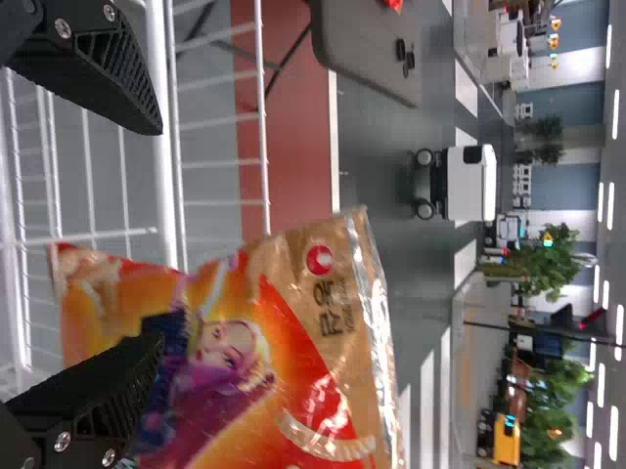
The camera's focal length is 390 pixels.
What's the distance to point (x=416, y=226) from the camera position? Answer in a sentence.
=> The distance from the camera to point (x=416, y=226) is 402 cm.
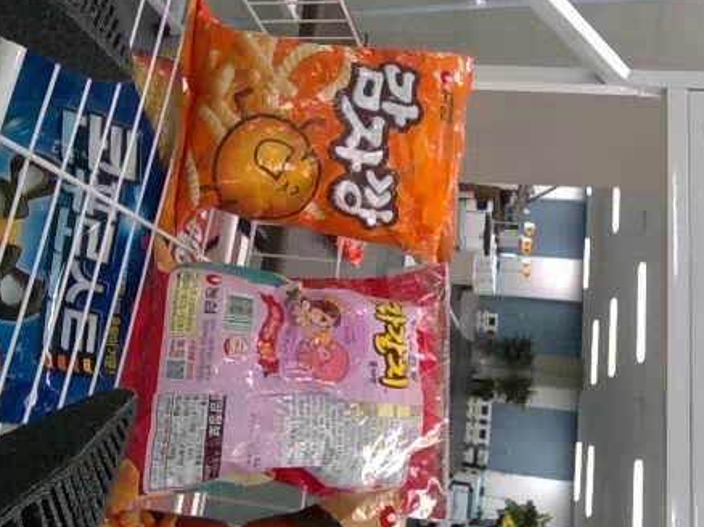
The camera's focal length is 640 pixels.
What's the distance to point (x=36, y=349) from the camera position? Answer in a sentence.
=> The distance from the camera to point (x=36, y=349) is 43 cm.
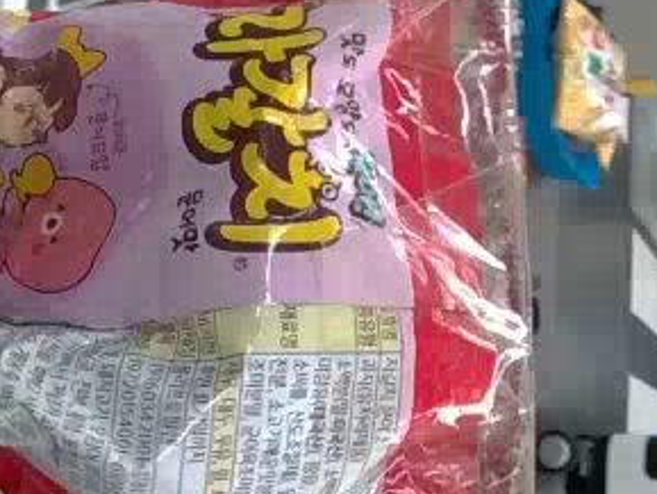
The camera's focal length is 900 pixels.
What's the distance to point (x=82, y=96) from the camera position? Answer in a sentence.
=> The distance from the camera to point (x=82, y=96) is 15 cm.
